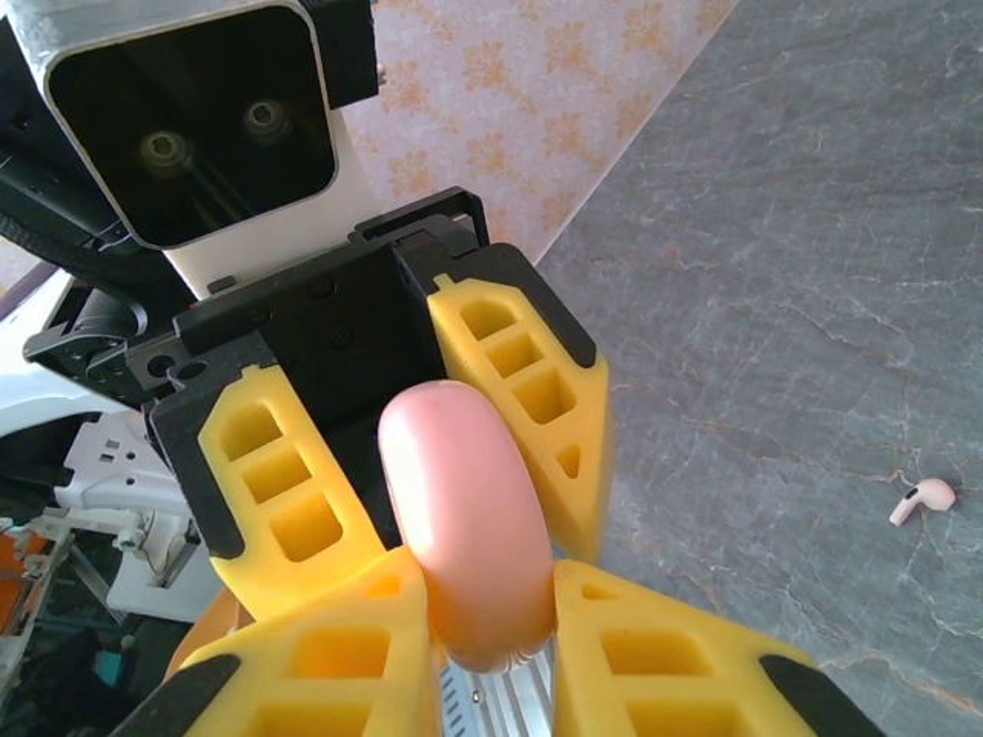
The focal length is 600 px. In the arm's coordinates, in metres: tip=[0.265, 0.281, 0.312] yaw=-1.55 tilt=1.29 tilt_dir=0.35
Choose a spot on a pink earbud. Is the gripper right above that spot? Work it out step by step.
Pink earbud: pixel (933, 492)
Spot straight below the gripper: (500, 589)
Offset right in the picture ≈ 0.015 m
Offset up in the picture ≈ 0.108 m
Picture right, in the arm's axes = (cos(yaw), sin(yaw)) = (cos(-1.55), sin(-1.55)) = (0.021, -1.000)
Picture up, in the arm's axes = (-sin(yaw), cos(yaw)) = (1.000, 0.021)
Move = offset right · picture right + offset up · picture up = 0.015 · (0.021, -1.000) + 0.108 · (1.000, 0.021) = (0.108, -0.013) m
Target = tip + move = (0.265, 0.281) + (0.108, -0.013) = (0.373, 0.268) m
Length of the move = √(0.108² + (-0.013)²) = 0.109 m
Lined up (within 0.02 m)? 0.109 ≥ 0.02, so no
